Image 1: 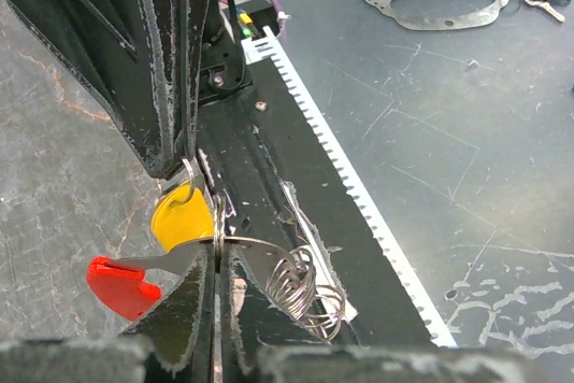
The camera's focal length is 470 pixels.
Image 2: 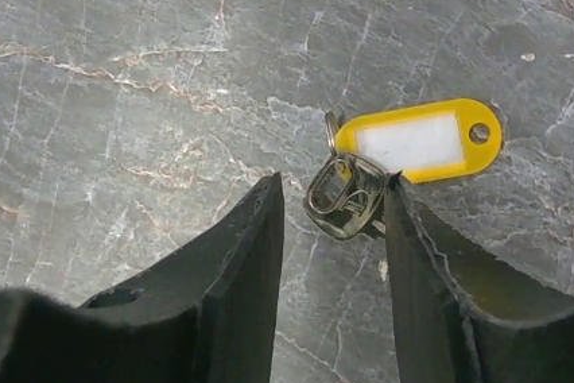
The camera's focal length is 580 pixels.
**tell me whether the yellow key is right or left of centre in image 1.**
left

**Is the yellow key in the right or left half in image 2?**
right

